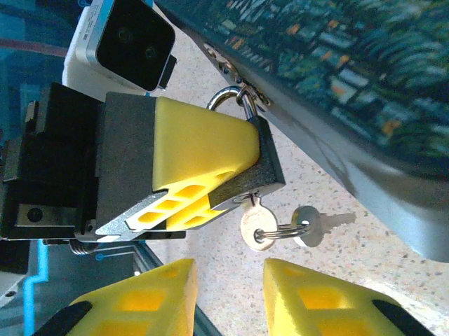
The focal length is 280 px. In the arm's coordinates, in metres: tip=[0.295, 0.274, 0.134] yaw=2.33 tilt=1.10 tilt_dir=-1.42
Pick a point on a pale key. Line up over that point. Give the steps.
Pale key: at (257, 225)
Where the gripper would land: (411, 237)
Error right in the picture ≈ 0.000 m
Error up in the picture ≈ 0.015 m
Picture right, in the arm's axes = (cos(yaw), sin(yaw)) = (cos(2.33), sin(2.33)) = (-0.688, 0.725)
Picture up, in the arm's axes = (-sin(yaw), cos(yaw)) = (-0.725, -0.688)
Move = error right × picture right + error up × picture up = 0.000 × (-0.688, 0.725) + 0.015 × (-0.725, -0.688) = (-0.011, -0.010) m
Goal = tip + move = (0.295, 0.274) + (-0.011, -0.010) = (0.284, 0.264) m
Distance to move = √((-0.011)² + (-0.010)²) = 0.015 m
Lined up already (within 0.02 m)? 0.015 < 0.02, so yes
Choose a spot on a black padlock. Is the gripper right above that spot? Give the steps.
Black padlock: at (266, 168)
Where the gripper would land: (411, 237)
Error right in the picture ≈ 0.006 m, after correcting for the viewing angle (in raw pixels, the point is left of the landing spot)
Error up in the picture ≈ 0.036 m
Picture right, in the arm's axes = (cos(yaw), sin(yaw)) = (cos(2.33), sin(2.33)) = (-0.688, 0.725)
Picture up, in the arm's axes = (-sin(yaw), cos(yaw)) = (-0.725, -0.688)
Move = error right × picture right + error up × picture up = 0.006 × (-0.688, 0.725) + 0.036 × (-0.725, -0.688) = (-0.030, -0.020) m
Goal = tip + move = (0.295, 0.274) + (-0.030, -0.020) = (0.265, 0.254) m
Distance to move = √((-0.030)² + (-0.020)²) = 0.036 m
Lined up (within 0.02 m)? 0.036 ≥ 0.02, so no
